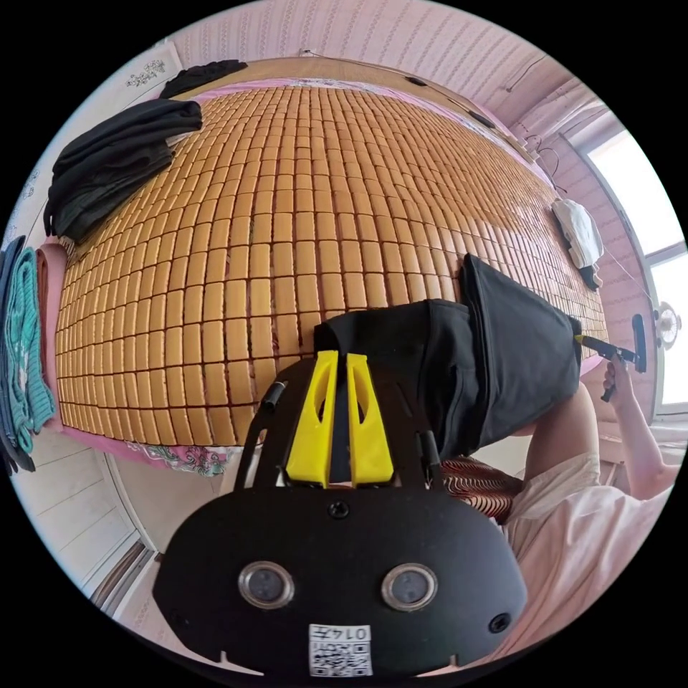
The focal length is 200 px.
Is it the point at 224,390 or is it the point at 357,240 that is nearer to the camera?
the point at 224,390

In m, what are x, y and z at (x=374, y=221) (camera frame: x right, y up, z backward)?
(0.037, 0.171, -0.234)

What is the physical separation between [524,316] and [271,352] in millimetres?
395

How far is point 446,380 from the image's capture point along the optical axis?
210 millimetres

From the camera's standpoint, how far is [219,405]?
0.177 m

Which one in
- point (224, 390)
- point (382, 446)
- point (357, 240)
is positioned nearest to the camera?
point (382, 446)

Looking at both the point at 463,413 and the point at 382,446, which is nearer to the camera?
the point at 382,446

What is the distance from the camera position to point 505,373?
0.759ft

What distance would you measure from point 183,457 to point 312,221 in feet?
1.071

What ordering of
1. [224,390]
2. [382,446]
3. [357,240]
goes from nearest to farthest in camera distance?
[382,446], [224,390], [357,240]

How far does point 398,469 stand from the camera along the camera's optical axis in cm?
6.0

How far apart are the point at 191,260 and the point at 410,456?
0.910 ft

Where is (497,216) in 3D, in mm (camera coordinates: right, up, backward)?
(322, 286, -300)

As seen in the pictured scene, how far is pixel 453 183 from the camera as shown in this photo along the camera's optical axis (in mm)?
291

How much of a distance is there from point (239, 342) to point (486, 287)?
1.091ft

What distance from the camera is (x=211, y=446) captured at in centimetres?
17.3

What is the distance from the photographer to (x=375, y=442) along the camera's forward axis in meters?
0.070

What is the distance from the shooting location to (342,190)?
230 millimetres

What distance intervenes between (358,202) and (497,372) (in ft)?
0.980

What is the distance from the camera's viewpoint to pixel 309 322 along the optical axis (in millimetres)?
206

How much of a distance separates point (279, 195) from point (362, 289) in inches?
6.73

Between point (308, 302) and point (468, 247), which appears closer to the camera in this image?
point (308, 302)

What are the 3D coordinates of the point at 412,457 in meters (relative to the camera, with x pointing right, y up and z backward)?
(0.024, -0.038, -0.064)
